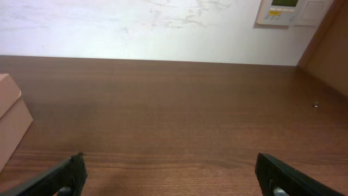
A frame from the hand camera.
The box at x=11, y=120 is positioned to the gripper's left.
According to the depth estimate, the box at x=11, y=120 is 27 centimeters from the camera.
